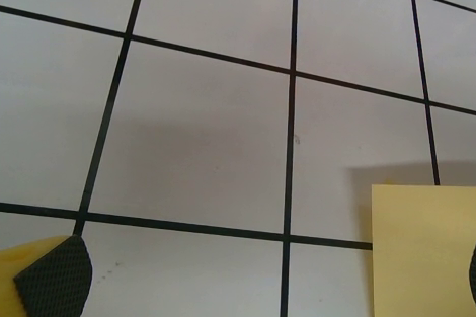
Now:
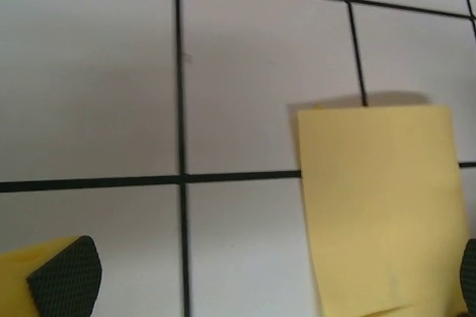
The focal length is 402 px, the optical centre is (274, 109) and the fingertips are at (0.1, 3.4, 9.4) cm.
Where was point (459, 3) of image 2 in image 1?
out of view
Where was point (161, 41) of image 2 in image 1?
[278, 123]
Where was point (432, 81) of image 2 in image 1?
out of view
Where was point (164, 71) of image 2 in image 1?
[279, 147]
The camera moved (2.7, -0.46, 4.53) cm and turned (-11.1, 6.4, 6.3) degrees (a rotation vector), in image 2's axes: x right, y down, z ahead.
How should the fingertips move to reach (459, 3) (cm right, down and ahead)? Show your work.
Match in image 1: out of view, so can't triangulate
Depth by eye ≈ 27.3 cm
Right of the camera ≈ 12.7 cm
Down from the camera ≈ -7.3 cm
From the fingertips = (right, down, depth) - fingertips = (12.7, -7.3, 27.3) - (0.1, 3.4, 9.4) = (12.6, -10.7, 17.9) cm
Between the fingers? no
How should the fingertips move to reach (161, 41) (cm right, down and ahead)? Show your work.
Match in image 1: (278, 123)
Lens distortion: small
With the camera's turn undone = (278, 123) rotated by (11.1, -6.4, -6.3) degrees = (230, 46)
Shift in x = 230 - 161 = 69 px
Pixels from centre = 230 - 274 = -44 px
Depth = (focal length * move right - pixels from centre * move ahead) / shift = (402 * 2.7 - (-44) * 4.53) / 69 = (1085.4 - (-199.32)) / 69 = 1284.72 / 69 = 18.6 cm
Right of the camera = (x - centre x) * depth / focal length = (161 - 274) * 18.6 / 402 = -5.2 cm
Down from the camera = (y - centre y) * depth / focal length = (41 - 109) * 18.6 / 402 = -3.1 cm
From the fingertips = (right, down, depth) - fingertips = (-5.2, -3.1, 18.6) - (0.1, 3.4, 9.4) = (-5.3, -6.5, 9.2) cm
Between the fingers? no
